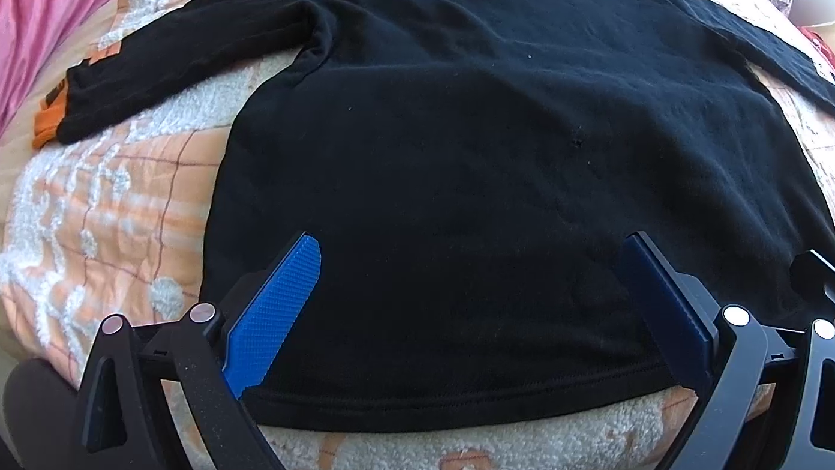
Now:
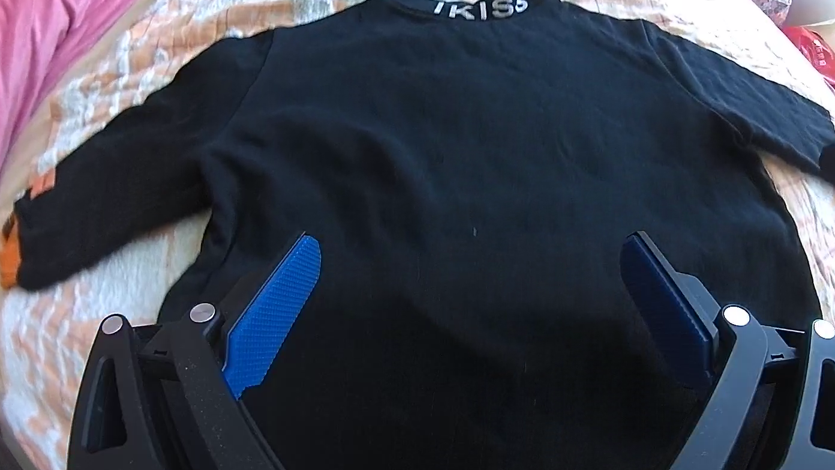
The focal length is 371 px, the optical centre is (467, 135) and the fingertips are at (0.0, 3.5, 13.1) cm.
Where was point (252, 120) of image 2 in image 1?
out of view
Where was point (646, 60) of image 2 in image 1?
out of view
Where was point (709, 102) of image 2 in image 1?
[702, 22]
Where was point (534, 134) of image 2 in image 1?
[567, 18]
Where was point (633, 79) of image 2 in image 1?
[641, 1]
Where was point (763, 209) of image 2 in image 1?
[751, 90]
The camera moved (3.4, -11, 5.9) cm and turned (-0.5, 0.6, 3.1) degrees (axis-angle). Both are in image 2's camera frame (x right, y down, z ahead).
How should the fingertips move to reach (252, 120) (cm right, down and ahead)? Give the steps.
Same point in image 1: out of view, so can't triangulate
Estimated depth ≈ 22.2 cm
Right of the camera ≈ -14.6 cm
Down from the camera ≈ -1.1 cm
Offset = (right, down, depth) - fingertips = (-14.6, -1.1, 22.2) - (0.0, 3.5, 13.1) = (-14.6, -4.6, 9.1) cm
Is that point where the fingertips would close? no
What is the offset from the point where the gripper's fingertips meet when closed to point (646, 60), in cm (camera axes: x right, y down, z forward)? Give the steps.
Same point in image 1: out of view, so can't triangulate
Estimated depth ≈ 30.6 cm
Right of the camera ≈ 16.4 cm
Down from the camera ≈ -6.9 cm
Offset = (right, down, depth) - fingertips = (16.4, -6.9, 30.6) - (0.0, 3.5, 13.1) = (16.4, -10.4, 17.5) cm
Is that point where the fingertips would close? no
